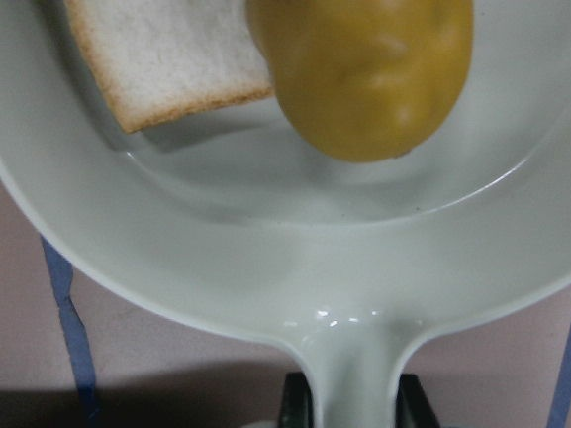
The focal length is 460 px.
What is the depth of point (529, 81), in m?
0.17
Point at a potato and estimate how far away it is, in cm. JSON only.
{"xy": [360, 74], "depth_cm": 12.0}
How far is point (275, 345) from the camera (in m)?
0.15
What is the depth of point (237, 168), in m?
0.18
